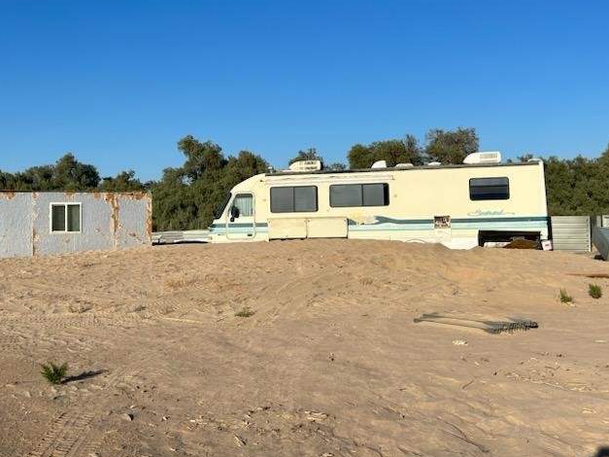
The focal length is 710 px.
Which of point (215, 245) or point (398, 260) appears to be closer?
point (398, 260)

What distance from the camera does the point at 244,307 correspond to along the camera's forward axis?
12.4 m

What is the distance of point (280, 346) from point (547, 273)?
8805 mm

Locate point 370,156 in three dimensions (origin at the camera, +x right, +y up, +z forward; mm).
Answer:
(4338, 4800, 46809)

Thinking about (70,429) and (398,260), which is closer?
(70,429)

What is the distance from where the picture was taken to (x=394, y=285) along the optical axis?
1422 cm

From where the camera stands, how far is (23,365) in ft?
26.0

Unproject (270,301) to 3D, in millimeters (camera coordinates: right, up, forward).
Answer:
(-624, -1321, 12854)

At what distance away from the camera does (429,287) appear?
1419 centimetres

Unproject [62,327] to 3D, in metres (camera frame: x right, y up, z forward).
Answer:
(-3.69, -1.50, 10.69)

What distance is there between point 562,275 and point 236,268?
7.13 m

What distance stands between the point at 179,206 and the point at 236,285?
3082 cm

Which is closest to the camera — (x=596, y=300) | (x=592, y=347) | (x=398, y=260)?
(x=592, y=347)

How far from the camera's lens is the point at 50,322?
11.1 metres

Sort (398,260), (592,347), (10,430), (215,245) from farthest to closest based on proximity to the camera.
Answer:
(215,245) → (398,260) → (592,347) → (10,430)

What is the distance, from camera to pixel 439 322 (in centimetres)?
1050

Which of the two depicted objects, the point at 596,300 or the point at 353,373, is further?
the point at 596,300

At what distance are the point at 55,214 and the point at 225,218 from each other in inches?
226

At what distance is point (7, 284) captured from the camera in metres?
14.8

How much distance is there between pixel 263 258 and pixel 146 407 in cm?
1044

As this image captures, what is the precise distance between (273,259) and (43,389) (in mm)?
9986

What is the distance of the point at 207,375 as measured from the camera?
757 centimetres

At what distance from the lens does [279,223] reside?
69.5ft
